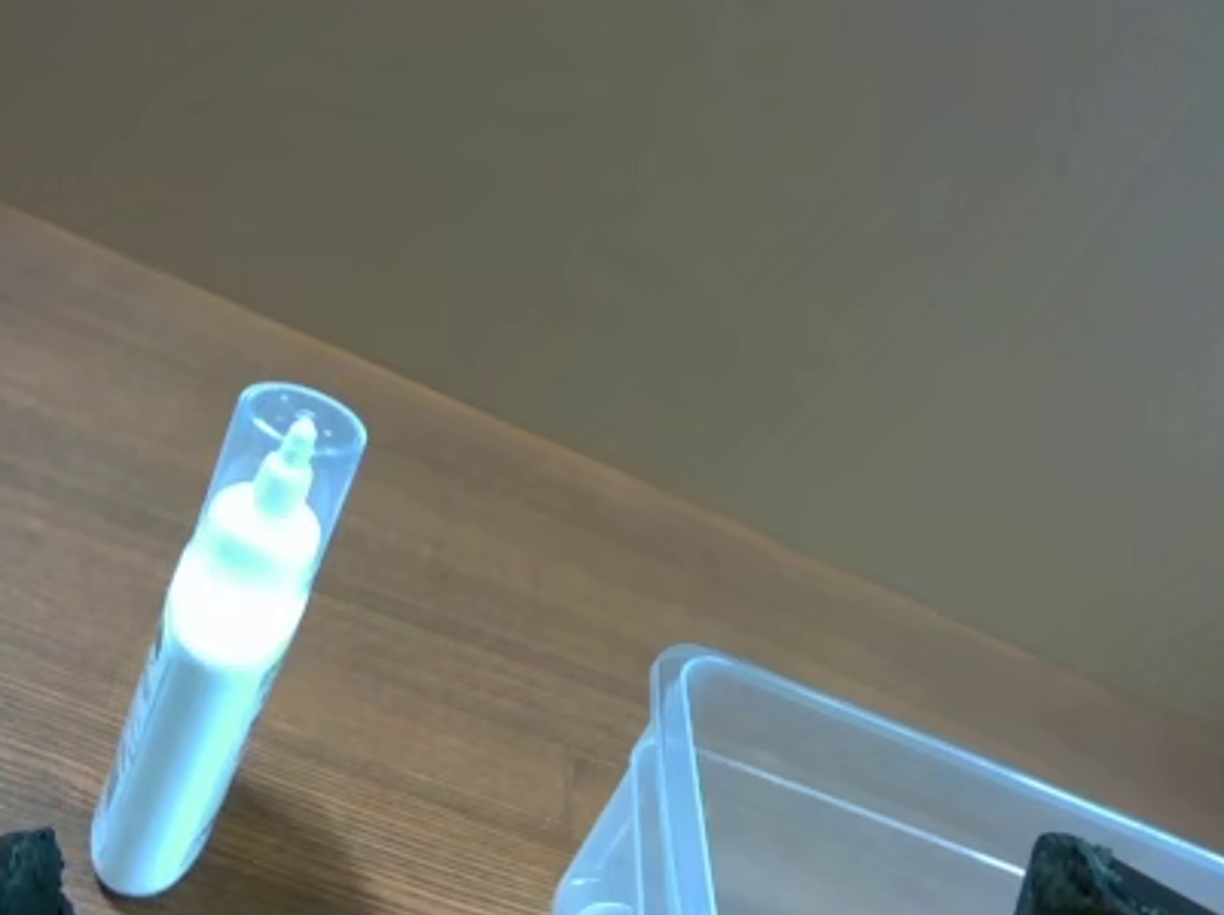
### Scanning sideways across the image, starting from which edge, left or right, would the bottle @ [291, 449] turn up later?
right

### Gust hitting the bottle @ [291, 449] on its outward-facing side: would it move right or left in the photo?
right

